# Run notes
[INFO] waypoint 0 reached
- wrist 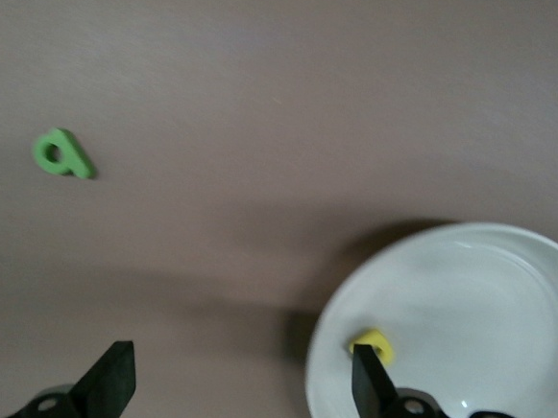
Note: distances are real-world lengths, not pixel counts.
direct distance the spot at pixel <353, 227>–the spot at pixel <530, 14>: 16.1 centimeters
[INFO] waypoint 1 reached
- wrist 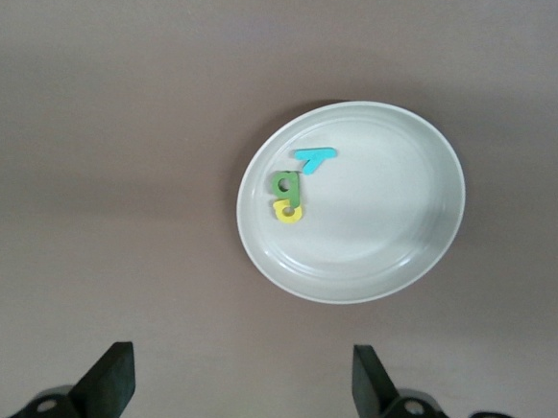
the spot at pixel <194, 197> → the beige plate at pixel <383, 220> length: 17.9 centimeters
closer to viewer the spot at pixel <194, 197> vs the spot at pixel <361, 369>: the spot at pixel <361, 369>
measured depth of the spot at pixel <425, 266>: 35.3 centimeters
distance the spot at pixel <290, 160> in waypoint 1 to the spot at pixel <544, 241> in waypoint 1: 26.4 centimeters
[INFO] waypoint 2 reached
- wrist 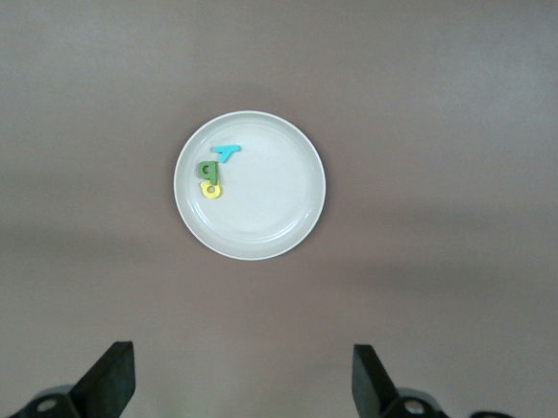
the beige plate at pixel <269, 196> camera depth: 50.8 centimeters
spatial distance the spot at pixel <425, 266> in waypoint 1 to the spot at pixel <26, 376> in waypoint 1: 50.6 centimeters
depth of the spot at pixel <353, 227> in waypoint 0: 24.0 centimeters
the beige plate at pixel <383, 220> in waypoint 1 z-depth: 35.2 centimeters
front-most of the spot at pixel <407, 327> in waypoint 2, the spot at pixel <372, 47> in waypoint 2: the spot at pixel <372, 47> in waypoint 2
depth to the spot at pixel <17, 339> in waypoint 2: 57.4 centimeters
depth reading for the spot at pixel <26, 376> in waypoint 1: 46.5 centimeters
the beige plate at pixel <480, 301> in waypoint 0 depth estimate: 24.7 centimeters
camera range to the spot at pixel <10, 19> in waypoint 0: 21.2 centimeters
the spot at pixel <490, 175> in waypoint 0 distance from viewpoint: 23.7 centimeters
